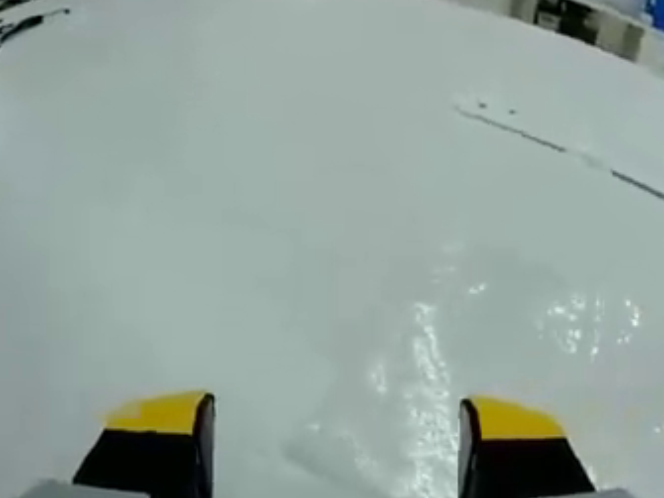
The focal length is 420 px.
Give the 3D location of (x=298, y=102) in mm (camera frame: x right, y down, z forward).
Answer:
(-34, -145, 397)

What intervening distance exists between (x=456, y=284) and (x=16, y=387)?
9.94 inches

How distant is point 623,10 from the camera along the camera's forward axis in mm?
1592

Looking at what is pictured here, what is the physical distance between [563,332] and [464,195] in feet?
0.43

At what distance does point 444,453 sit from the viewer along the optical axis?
0.17 metres

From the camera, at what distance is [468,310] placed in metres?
0.23

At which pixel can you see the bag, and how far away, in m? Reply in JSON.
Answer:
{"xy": [530, 364], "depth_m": 0.199}

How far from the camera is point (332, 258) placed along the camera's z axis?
0.25 meters

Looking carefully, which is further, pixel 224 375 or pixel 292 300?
pixel 292 300

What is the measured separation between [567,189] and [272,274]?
25.7 centimetres

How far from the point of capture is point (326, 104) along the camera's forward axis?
0.40 m

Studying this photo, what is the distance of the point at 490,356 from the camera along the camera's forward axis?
0.20 meters

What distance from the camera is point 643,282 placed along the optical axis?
9.44 inches

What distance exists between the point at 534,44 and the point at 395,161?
1.878 feet

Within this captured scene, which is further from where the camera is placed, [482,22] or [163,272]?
[482,22]

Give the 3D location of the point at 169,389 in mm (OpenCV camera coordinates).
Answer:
(-76, 68, 180)

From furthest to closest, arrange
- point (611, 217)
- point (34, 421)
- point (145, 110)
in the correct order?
point (145, 110)
point (611, 217)
point (34, 421)

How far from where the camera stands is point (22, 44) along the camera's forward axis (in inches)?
22.98
